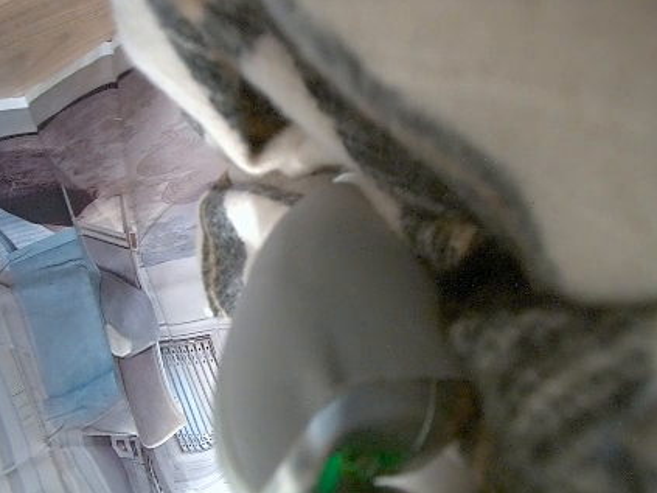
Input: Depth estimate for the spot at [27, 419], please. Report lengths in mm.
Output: Around 801 mm
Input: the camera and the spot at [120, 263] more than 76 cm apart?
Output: No
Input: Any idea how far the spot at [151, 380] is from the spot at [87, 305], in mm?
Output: Around 214 mm
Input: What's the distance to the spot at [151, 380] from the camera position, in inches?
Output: Around 23.8 in
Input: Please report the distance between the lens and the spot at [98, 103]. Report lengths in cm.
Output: Around 56.5 cm
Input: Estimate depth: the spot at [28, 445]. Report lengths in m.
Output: Around 0.798 m
